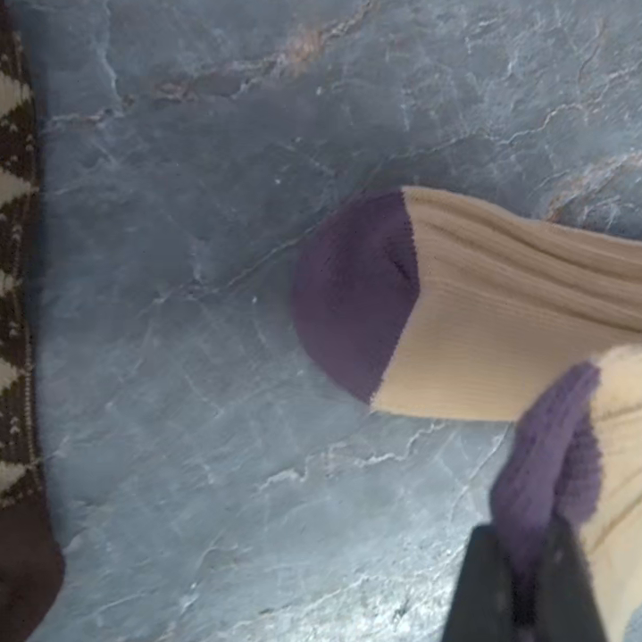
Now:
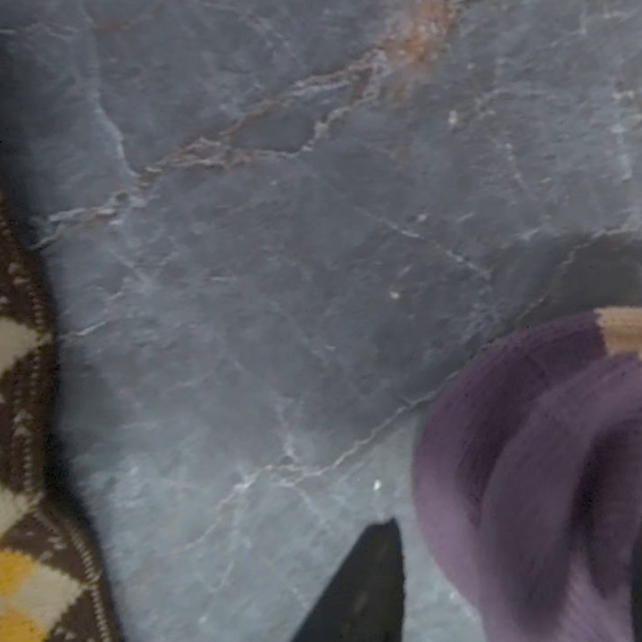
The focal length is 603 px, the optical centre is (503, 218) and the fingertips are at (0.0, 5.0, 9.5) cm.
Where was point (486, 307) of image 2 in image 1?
[331, 191]
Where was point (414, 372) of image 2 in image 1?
[285, 227]
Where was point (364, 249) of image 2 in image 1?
[262, 154]
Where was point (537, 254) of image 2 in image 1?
[361, 164]
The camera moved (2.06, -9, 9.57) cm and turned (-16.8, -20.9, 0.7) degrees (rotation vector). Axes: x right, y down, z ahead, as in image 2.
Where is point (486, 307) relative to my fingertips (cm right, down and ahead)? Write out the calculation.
In image 1: (331, 191)
Lens distortion: small
With the camera's turn undone = (331, 191) rotated by (16.8, 20.9, -0.7) degrees = (552, 9)
Shift in y = 9 − 307 = -298 px
Pixels from centre = 9 − 218 = -209 px
Depth = (focal length × move down − pixels from centre × move ahead) ÷ shift = (603 × (-9) − (-209) × 9.57) ÷ (-298) = (-5427 − (-2000.13)) ÷ (-298) = -3426.87 ÷ (-298) = 11.5 cm
Right of the camera = (x − centre x) × depth ÷ focal length = (486 − 503) × 11.5 ÷ 603 = -0.3 cm
Down from the camera = (y − centre y) × depth ÷ focal length = (307 − 218) × 11.5 ÷ 603 = 1.7 cm
Offset = (right, down, depth) − fingertips = (-0.3, 1.7, 11.5) − (0.0, 5.0, 9.5) = (-0.3, -3.3, 2.0) cm
Between the fingers? no
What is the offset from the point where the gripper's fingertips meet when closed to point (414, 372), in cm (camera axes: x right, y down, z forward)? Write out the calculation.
In image 1: (285, 227)
Lens distortion: small
With the camera's turn undone = (285, 227) rotated by (16.8, 20.9, -0.7) degrees = (511, 50)
Shift in y = 50 − 372 = -322 px
Pixels from centre = 50 − 218 = -168 px
Depth = (focal length × move down − pixels from centre × move ahead) ÷ shift = (603 × (-9) − (-168) × 9.57) ÷ (-322) = (-5427 − (-1607.76)) ÷ (-322) = -3819.24 ÷ (-322) = 11.9 cm
Right of the camera = (x − centre x) × depth ÷ focal length = (414 − 503) × 11.9 ÷ 603 = -1.8 cm
Down from the camera = (y − centre y) × depth ÷ focal length = (372 − 218) × 11.9 ÷ 603 = 3.0 cm
Offset = (right, down, depth) − fingertips = (-1.8, 3.0, 11.9) − (0.0, 5.0, 9.5) = (-1.8, -2.0, 2.4) cm
Between the fingers? no
